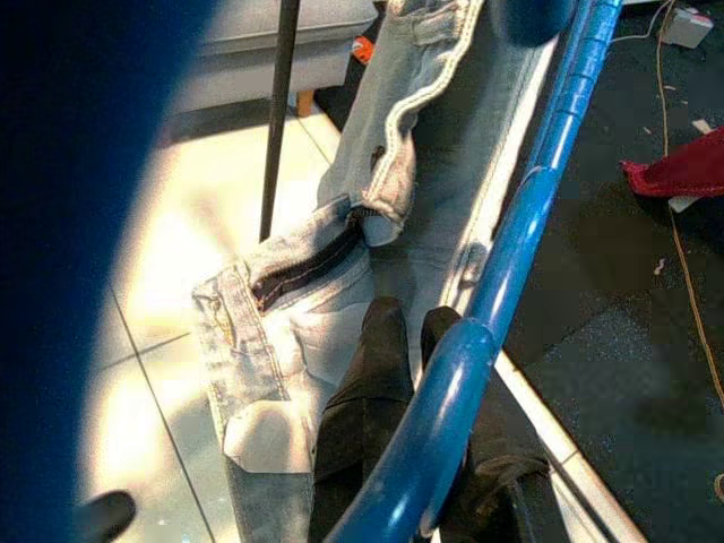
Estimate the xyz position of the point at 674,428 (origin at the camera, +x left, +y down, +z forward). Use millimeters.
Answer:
(-637, 326, 932)

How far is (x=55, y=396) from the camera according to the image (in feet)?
0.38

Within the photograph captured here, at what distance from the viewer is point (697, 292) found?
1.14 meters

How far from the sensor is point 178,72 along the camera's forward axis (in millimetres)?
111

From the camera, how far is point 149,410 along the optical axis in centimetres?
74.6

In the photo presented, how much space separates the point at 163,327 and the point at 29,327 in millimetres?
760

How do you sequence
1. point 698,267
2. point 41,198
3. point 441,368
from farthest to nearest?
point 698,267, point 41,198, point 441,368

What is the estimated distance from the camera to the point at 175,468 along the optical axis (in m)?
0.71

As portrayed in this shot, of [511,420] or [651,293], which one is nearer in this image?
[511,420]

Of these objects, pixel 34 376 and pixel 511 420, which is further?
pixel 34 376

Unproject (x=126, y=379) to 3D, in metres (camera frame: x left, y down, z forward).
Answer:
(0.394, 0.187, 0.765)

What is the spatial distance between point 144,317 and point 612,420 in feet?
3.03

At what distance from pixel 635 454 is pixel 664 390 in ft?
0.57

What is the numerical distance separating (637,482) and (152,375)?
90.4cm

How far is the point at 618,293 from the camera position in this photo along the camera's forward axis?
3.574ft

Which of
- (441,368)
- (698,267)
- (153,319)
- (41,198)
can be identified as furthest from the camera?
(698,267)

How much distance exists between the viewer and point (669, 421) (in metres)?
0.94

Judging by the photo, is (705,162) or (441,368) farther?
(705,162)

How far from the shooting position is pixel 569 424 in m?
0.89

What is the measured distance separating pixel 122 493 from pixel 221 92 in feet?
2.41

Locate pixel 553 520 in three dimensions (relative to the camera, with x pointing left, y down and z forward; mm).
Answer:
(-25, 33, 59)

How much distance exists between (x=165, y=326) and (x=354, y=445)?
0.84 m

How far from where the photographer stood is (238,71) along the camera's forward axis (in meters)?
0.90
